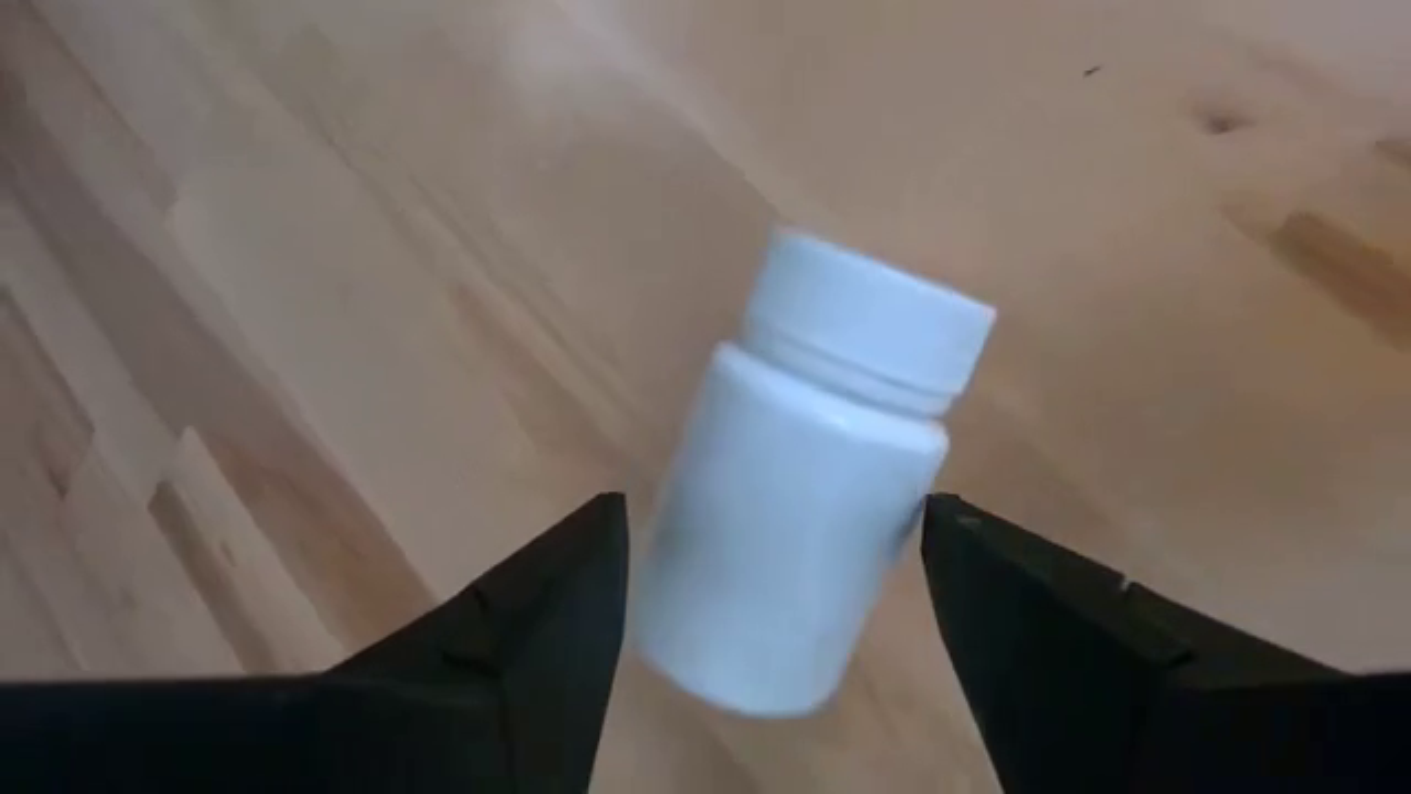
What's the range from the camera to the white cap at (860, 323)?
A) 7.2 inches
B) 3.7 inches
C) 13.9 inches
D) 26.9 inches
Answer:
B
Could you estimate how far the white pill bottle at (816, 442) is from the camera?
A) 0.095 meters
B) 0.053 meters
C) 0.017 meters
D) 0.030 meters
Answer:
A
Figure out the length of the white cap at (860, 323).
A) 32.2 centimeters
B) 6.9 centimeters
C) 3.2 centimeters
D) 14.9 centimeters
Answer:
C
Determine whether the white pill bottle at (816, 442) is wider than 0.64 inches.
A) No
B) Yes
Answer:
B
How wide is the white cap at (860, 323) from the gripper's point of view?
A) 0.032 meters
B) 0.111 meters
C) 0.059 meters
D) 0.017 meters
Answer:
D
